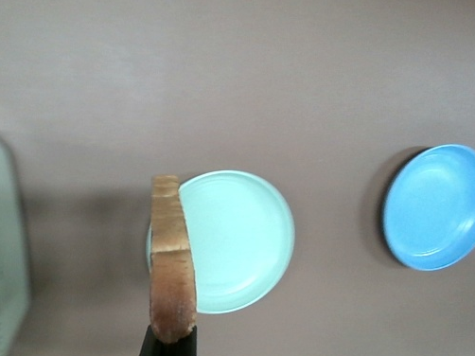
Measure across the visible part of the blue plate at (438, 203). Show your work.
Physical size ≈ 19.4 cm
Edges: (438, 147), (438, 269)
Size in pixels = 269 - 147 = 122 px
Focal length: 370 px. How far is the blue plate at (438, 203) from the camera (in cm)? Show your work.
Distance = focal length · physical size / size in pixels = 370 · 19.4 / 122 = 58.8 cm
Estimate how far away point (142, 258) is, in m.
0.493
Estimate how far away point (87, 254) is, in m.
0.475
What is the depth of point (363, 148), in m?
0.531
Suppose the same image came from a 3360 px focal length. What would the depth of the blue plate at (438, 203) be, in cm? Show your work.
Distance = focal length · physical size / size in pixels = 3360 · 19.4 / 122 = 534.3 cm
